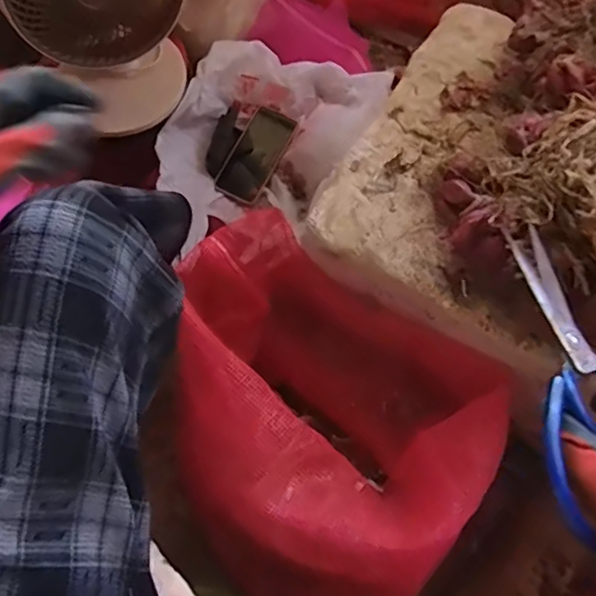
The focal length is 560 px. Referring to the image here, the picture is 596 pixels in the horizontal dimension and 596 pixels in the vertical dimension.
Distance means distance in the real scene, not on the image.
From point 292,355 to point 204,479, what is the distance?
19.4cm

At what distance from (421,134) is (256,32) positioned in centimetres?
46.2

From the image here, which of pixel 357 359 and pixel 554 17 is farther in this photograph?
pixel 357 359

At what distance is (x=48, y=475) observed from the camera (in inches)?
15.68

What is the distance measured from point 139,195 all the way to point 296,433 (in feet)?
1.01

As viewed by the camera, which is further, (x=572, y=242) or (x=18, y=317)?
(x=572, y=242)

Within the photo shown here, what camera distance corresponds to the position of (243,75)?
91.9 centimetres

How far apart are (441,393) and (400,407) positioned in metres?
0.06

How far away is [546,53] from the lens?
61.4cm

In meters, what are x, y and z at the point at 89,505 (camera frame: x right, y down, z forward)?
(-0.155, 0.153, 0.423)

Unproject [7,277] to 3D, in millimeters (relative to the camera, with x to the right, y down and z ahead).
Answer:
(-213, -16, 400)

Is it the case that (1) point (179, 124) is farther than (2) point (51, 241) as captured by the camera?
Yes

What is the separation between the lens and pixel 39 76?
325 mm

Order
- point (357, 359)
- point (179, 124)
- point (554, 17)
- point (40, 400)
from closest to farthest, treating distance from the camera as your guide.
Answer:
point (40, 400), point (554, 17), point (357, 359), point (179, 124)

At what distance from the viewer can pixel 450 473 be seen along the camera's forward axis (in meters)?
0.59

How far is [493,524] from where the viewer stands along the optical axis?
0.83m

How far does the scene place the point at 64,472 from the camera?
1.328 feet

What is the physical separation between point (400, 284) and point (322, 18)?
622 mm

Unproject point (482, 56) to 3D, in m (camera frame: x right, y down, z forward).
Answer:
(0.228, -0.300, 0.684)

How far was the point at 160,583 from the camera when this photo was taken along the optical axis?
0.55m

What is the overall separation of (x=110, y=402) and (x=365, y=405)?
395 mm

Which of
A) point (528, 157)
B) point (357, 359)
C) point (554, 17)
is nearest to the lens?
point (528, 157)

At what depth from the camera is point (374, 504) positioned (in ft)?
2.13
